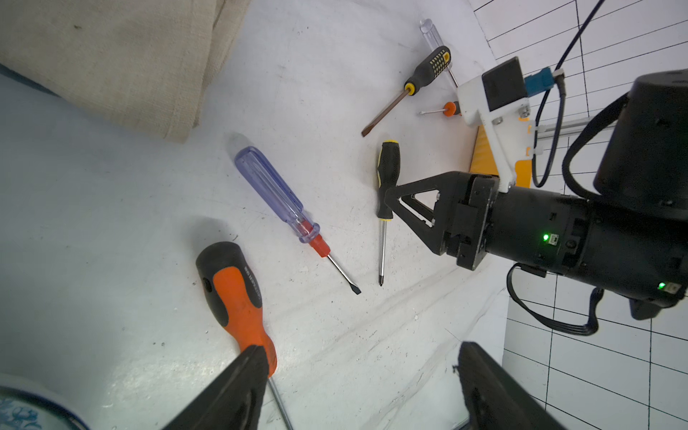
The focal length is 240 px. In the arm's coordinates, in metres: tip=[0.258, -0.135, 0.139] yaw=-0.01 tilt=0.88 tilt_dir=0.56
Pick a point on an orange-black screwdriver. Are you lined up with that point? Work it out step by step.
Orange-black screwdriver: pixel (228, 278)
Where the gripper would land if it went straight down: (253, 292)
Error right in the image ≈ -0.016 m
Error up in the image ≈ 0.013 m
Image right, in the arm's axes = (cos(yaw), sin(yaw)) = (cos(-0.01), sin(-0.01)) = (1.000, -0.010)
Image up, in the arm's axes = (-sin(yaw), cos(yaw)) = (0.010, 1.000)
Move = error right × image right + error up × image up = -0.016 × (1.000, -0.010) + 0.013 × (0.010, 1.000) = (-0.016, 0.013) m
New position = tip + move = (0.258, -0.135) + (-0.016, 0.013) = (0.242, -0.122) m
Length of the move = √((-0.016)² + 0.013²) = 0.021 m
Lined up (within 0.02 m)? 0.021 ≥ 0.02, so no
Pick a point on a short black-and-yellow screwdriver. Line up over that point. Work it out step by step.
Short black-and-yellow screwdriver: pixel (433, 65)
Where the gripper would land if it went straight down: (253, 292)
Error right in the image ≈ 0.234 m
Error up in the image ≈ 0.223 m
Image right, in the arm's axes = (cos(yaw), sin(yaw)) = (cos(-0.01), sin(-0.01)) = (1.000, -0.010)
Image up, in the arm's axes = (-sin(yaw), cos(yaw)) = (0.010, 1.000)
Move = error right × image right + error up × image up = 0.234 × (1.000, -0.010) + 0.223 × (0.010, 1.000) = (0.236, 0.221) m
New position = tip + move = (0.258, -0.135) + (0.236, 0.221) = (0.494, 0.086) m
Length of the move = √(0.236² + 0.221²) = 0.323 m
Lined up to begin with (within 0.02 m)? 0.323 ≥ 0.02, so no
